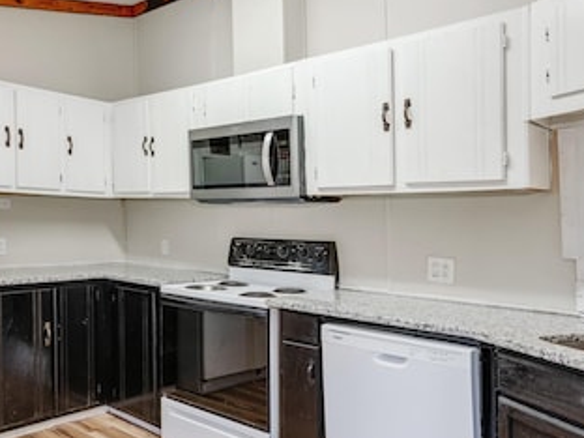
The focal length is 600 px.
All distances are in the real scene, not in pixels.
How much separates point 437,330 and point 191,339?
56.2 inches

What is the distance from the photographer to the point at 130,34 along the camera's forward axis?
460cm

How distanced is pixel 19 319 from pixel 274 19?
2.26 metres

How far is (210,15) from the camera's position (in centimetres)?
405

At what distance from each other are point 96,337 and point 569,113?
9.47 feet

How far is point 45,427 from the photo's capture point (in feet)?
11.6

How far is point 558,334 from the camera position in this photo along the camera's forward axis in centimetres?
222

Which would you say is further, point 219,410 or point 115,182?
point 115,182

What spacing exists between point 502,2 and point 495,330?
1.46 m

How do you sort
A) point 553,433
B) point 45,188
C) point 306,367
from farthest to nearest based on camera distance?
1. point 45,188
2. point 306,367
3. point 553,433

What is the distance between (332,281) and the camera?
3.26m

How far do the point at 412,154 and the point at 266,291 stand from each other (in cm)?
108

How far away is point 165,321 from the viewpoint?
331 centimetres

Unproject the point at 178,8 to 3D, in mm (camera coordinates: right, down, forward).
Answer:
(-825, -1509, 4252)

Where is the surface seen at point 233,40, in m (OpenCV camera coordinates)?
(-0.38, -1.10, 3.70)

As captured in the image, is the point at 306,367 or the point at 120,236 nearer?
the point at 306,367

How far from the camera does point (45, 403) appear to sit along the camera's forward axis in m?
3.48

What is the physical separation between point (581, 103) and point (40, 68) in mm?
3450

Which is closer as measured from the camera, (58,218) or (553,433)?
(553,433)

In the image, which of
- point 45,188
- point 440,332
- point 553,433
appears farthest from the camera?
point 45,188

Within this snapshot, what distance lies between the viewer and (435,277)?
2.98m

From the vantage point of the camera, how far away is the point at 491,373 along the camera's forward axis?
215 centimetres

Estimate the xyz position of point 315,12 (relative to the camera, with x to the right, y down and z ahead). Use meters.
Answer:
(0.12, -1.16, 3.43)
